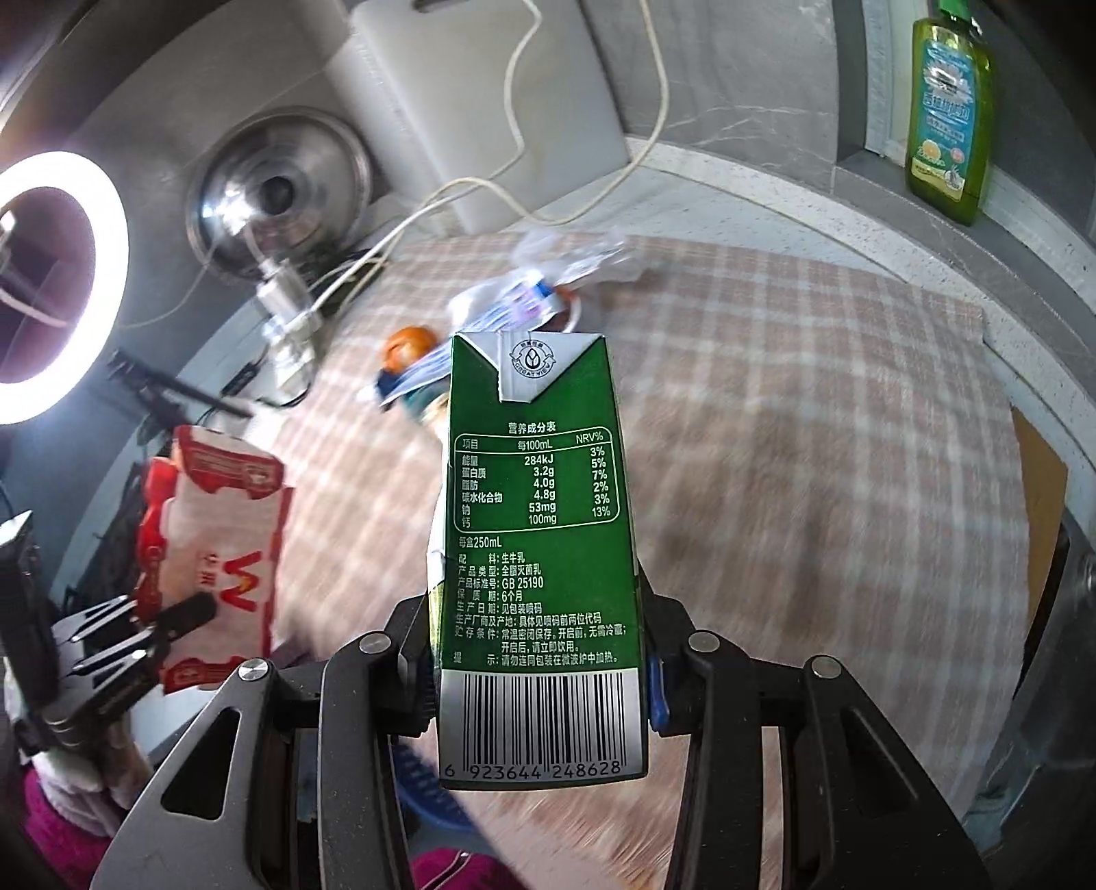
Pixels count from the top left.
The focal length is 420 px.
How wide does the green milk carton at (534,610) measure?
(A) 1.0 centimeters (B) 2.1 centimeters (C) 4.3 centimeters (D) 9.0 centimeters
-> (C)
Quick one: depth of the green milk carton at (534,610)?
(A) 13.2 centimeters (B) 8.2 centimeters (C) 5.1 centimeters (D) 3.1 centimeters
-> (B)
